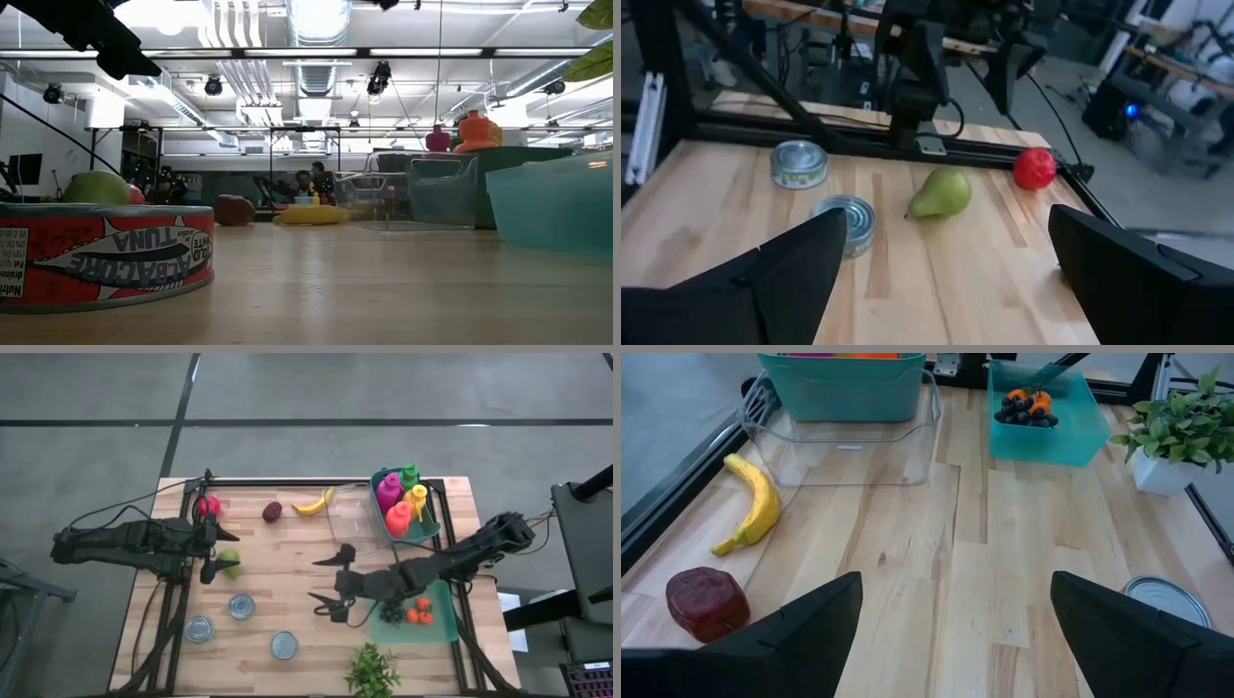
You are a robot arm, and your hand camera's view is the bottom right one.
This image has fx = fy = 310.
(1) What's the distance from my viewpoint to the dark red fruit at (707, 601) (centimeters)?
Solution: ~27.4 centimeters
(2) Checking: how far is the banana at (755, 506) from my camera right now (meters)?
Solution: ~0.379 meters
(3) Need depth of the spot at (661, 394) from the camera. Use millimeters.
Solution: ~2304 millimeters
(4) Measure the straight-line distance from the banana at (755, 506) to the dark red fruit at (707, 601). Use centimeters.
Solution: ~14.1 centimeters
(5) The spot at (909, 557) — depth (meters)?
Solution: ~0.381 meters
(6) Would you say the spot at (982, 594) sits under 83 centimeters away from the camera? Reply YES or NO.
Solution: YES
